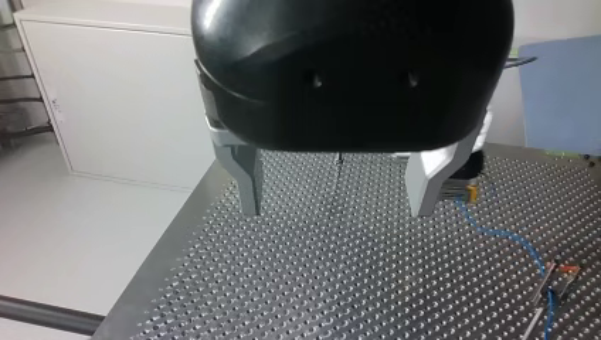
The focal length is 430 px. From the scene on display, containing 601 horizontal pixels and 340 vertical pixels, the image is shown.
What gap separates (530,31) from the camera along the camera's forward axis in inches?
49.56

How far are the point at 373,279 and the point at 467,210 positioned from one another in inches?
10.16

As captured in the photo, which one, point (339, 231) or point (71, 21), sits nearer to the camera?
point (339, 231)

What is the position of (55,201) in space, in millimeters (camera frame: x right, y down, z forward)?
(-1082, 80, 1878)

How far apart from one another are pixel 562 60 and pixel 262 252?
929 millimetres

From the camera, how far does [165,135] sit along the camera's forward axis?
1.745m

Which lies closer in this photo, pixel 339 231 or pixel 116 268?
pixel 339 231

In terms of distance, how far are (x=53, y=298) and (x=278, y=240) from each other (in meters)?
1.145

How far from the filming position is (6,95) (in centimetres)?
216.6

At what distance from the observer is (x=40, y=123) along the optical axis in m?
2.241

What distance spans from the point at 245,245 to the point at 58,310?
0.279 meters

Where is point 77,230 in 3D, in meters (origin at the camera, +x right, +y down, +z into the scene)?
(-0.917, 0.188, 1.739)

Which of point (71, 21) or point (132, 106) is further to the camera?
point (132, 106)

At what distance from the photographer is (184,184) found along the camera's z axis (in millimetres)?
1883

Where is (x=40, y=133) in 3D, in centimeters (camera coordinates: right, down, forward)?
(-143.0, -26.7, 233.3)

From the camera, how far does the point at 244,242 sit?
697 mm

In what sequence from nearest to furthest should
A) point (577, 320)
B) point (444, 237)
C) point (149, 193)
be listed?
1. point (577, 320)
2. point (444, 237)
3. point (149, 193)

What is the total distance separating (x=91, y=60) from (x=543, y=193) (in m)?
1.557

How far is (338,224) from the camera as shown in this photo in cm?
74.2

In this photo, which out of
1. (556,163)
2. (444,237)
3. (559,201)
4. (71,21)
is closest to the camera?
(444,237)

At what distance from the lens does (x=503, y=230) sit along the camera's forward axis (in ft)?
2.445

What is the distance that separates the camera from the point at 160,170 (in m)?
1.869

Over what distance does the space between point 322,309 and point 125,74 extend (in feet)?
4.484
